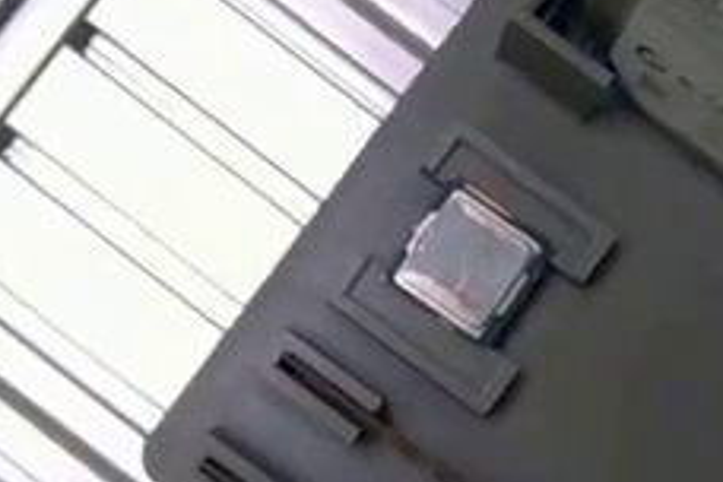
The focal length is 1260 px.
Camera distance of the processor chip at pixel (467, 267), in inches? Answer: 14
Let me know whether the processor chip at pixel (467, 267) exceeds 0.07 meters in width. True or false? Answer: false
